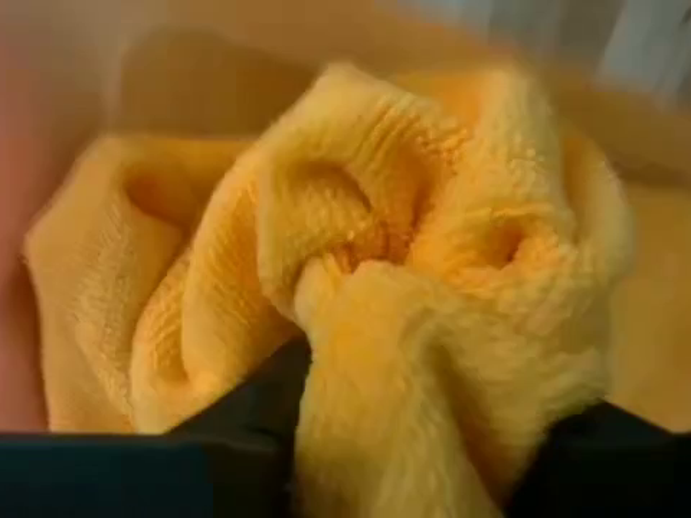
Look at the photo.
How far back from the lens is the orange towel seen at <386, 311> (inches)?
2.5
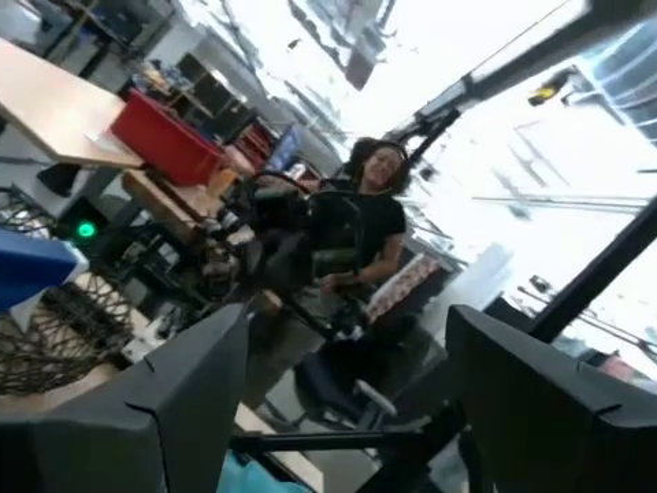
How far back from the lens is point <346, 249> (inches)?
20.1
